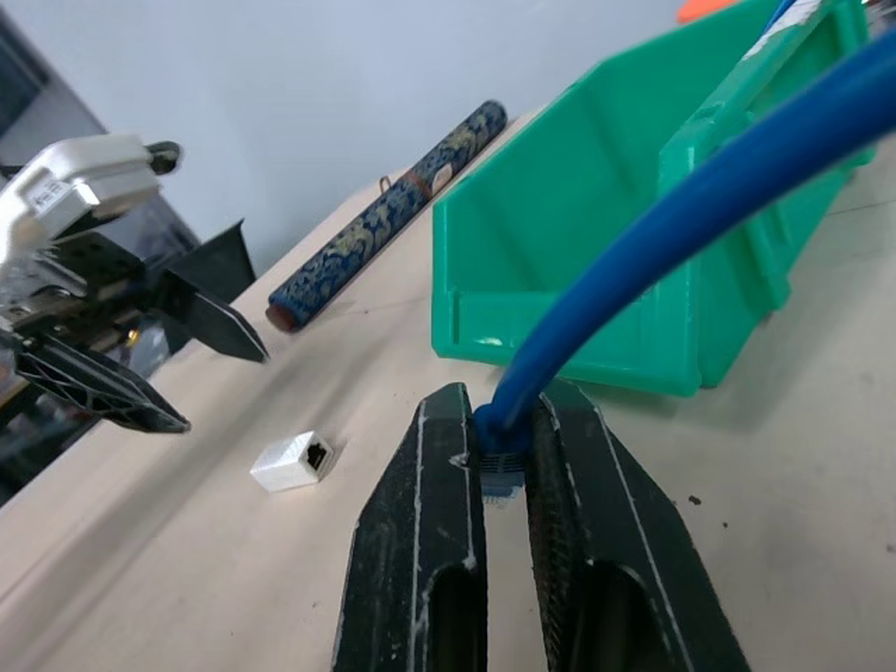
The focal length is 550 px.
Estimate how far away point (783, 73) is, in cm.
17.1
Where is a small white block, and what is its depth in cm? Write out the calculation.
Location: (294, 462)
Endpoints: (253, 476), (332, 451)
Apparent size = √((332 - 253)² + (476 - 451)²) = 83 px
Real size ≈ 3.8 cm
Distance = focal length × real size / apparent size = 550 × 3.8 / 83 = 25.2 cm
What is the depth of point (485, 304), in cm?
21.2
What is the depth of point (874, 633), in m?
0.103
